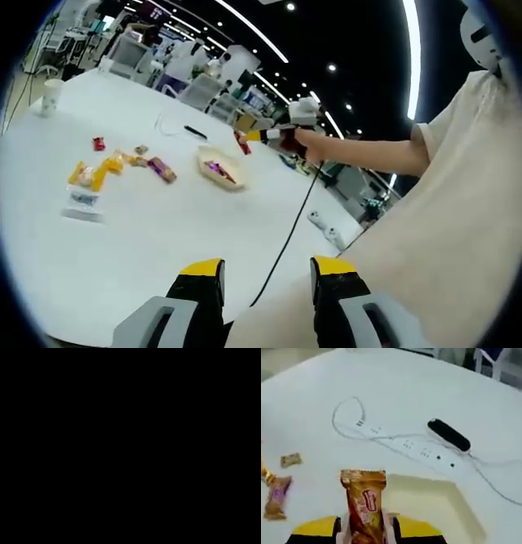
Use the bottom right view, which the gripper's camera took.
Say the depth of the snack pack near 364,516. Tell me briefly. Answer: Somewhere near 129 millimeters.
Which of these two is further from the camera: point 500,409, the remote near 448,434? Answer in a sentence. Answer: That would be point 500,409.
For this photo, is the power strip near 395,442 or point 452,534 closer to the camera? Tell me briefly. Answer: Should be point 452,534.
